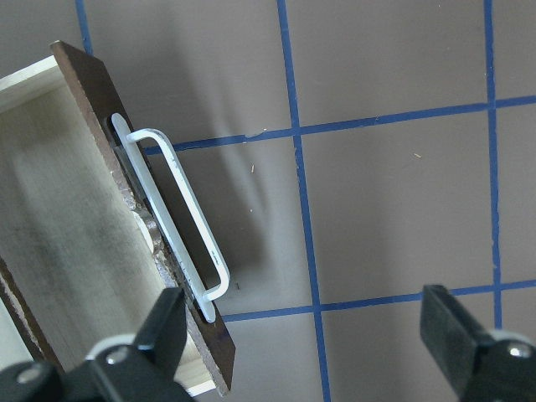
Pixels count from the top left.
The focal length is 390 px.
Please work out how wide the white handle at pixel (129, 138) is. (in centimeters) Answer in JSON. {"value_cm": 3.6}
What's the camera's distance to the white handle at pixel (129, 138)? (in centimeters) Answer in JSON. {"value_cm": 33.0}
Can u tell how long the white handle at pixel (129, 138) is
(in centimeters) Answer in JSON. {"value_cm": 16.2}
